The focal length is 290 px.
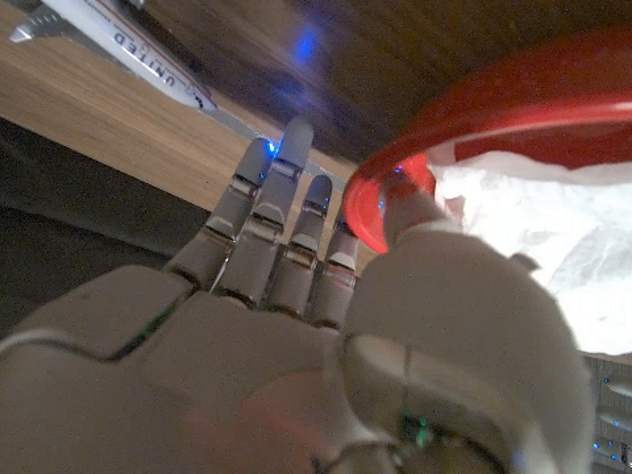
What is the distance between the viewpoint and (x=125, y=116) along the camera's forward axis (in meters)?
0.24

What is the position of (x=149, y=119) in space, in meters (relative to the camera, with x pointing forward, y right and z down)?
(0.229, -0.132, -0.086)

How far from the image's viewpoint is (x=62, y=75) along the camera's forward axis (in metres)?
0.21

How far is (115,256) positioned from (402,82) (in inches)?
15.78

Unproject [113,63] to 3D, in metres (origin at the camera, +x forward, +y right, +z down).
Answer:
(0.177, -0.124, -0.097)

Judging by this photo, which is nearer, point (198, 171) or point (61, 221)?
point (198, 171)

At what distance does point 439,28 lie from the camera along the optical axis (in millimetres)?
108

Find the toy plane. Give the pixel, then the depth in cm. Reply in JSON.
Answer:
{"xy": [121, 38], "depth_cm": 12.6}

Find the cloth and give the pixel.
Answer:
(574,225)

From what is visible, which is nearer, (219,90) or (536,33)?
(536,33)

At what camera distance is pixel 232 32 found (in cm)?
13.3

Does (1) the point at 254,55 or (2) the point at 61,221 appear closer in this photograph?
(1) the point at 254,55

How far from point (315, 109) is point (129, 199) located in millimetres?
339

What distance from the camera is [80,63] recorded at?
0.19 m

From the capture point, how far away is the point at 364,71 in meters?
0.13

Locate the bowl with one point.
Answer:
(562, 91)

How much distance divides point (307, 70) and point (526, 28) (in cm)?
8.4

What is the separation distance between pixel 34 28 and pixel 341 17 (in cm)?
15.7

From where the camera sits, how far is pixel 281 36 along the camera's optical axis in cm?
12.8

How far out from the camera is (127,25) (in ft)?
0.41
